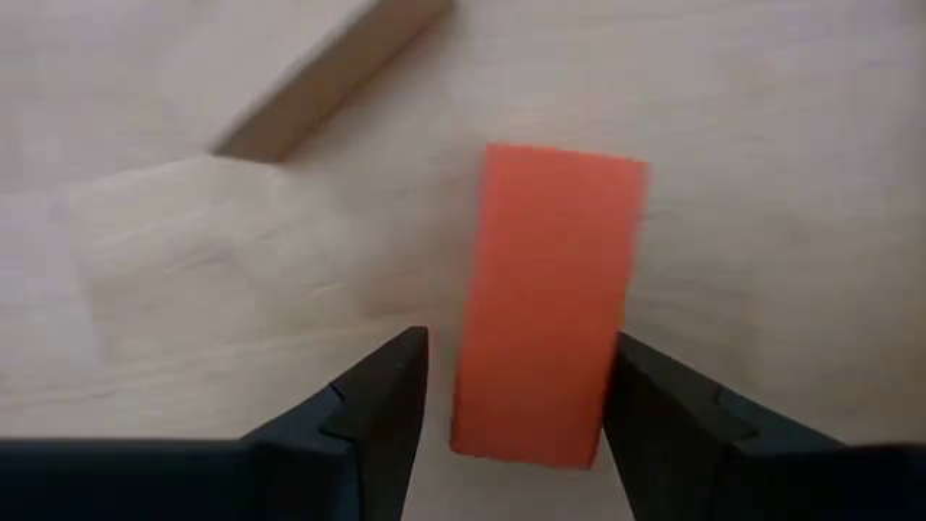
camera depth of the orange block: 89 millimeters
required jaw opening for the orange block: 30 millimeters
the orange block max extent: 61 millimeters
